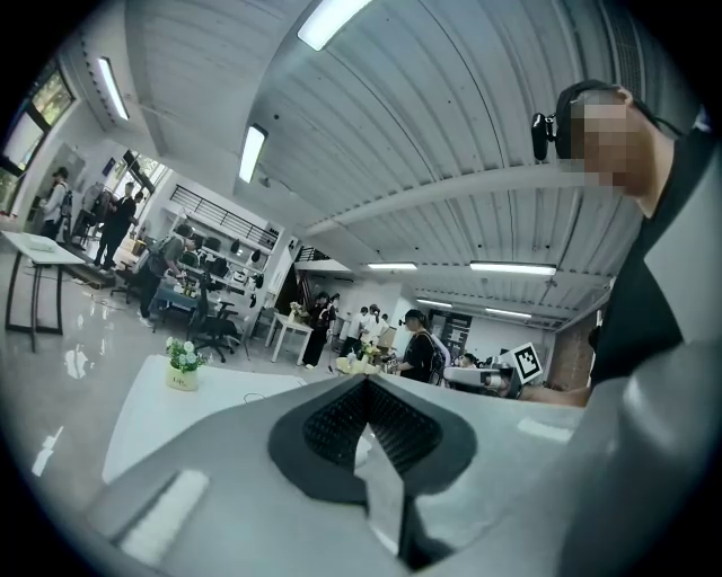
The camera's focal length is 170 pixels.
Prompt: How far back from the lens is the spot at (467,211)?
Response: 182 cm

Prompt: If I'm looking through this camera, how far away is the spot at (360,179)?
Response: 194 cm

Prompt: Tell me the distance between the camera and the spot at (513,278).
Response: 268 cm

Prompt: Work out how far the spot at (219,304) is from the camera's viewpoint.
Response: 234 cm

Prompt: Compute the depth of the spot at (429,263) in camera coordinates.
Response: 355 cm

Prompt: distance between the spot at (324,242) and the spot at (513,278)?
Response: 436 cm

